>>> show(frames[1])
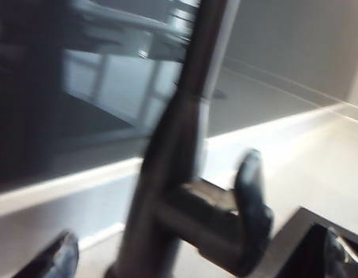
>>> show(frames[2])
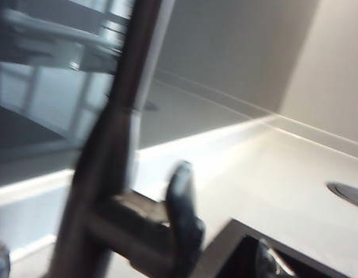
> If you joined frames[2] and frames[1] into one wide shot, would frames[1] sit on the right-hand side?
no
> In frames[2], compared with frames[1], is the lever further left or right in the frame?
left
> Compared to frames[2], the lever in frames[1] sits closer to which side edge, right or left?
right
